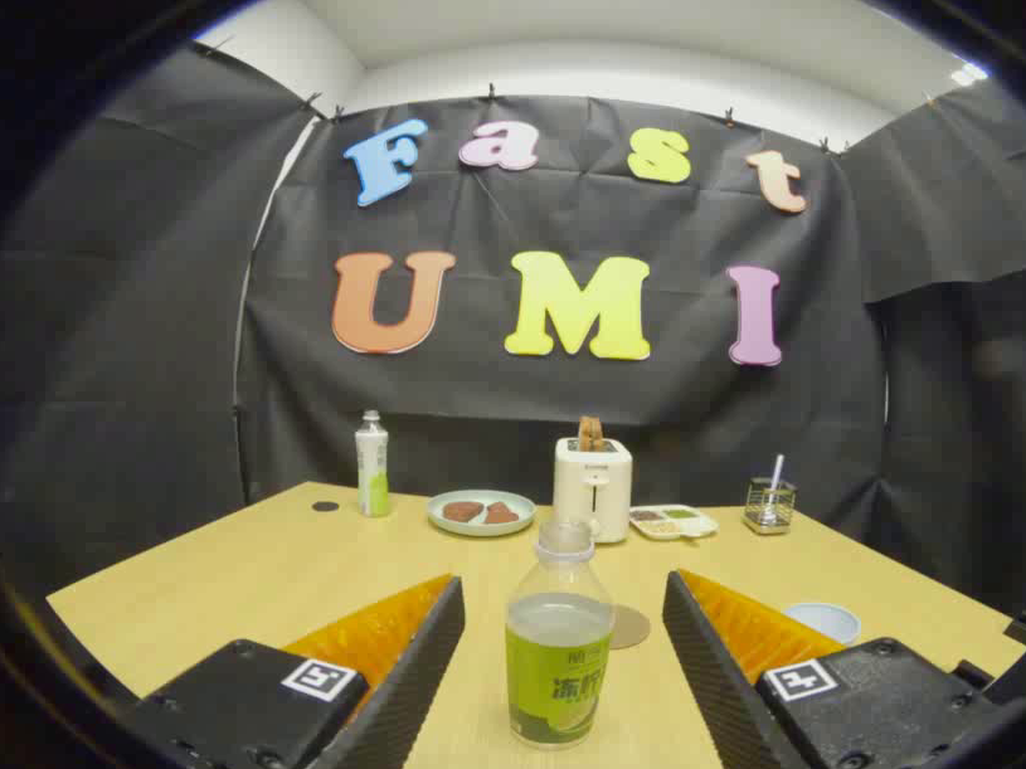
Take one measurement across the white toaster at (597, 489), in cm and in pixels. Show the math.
Real span ≈ 11.8 cm
Edge pixels: (555, 488), (630, 491)
Span in the image = √((630 - 555)² + (491 - 488)²) = 75 px
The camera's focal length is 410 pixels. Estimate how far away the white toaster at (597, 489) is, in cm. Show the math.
Depth = focal length × real span / span in the image = 410 × 11.8 / 75 = 64.5 cm
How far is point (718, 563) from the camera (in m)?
0.55
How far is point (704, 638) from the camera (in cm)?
9.6
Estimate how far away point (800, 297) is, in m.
0.94
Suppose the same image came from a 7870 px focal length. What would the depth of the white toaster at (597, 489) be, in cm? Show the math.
Depth = focal length × real span / span in the image = 7870 × 11.8 / 75 = 1238.2 cm
